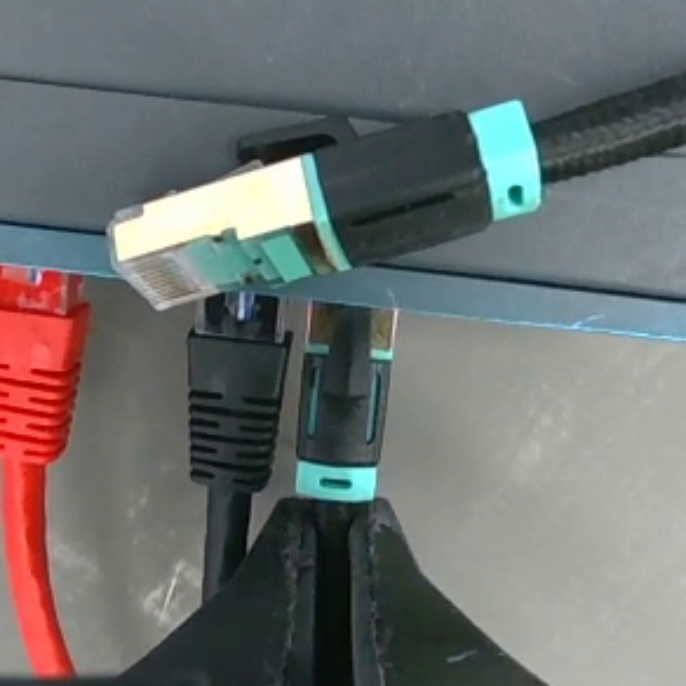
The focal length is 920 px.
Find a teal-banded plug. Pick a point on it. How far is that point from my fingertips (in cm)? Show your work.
Where the fingertips would meet: pixel (337, 521), depth ≈ 14.9 cm
Teal-banded plug: pixel (421, 184), depth ≈ 9.1 cm
Ahead = object depth − fingertip depth = 9.1 − 14.9 = -5.8 cm
Right of the fingertips ≈ 0.8 cm
Down from the fingertips ≈ -4.1 cm
Straight-line distance = √(ahead² + right² + down²) = √((-5.8)² + 0.8² + (-4.1)²) = 7.1 cm
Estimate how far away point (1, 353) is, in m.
0.122
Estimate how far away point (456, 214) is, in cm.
9.3
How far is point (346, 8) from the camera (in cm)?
9.7
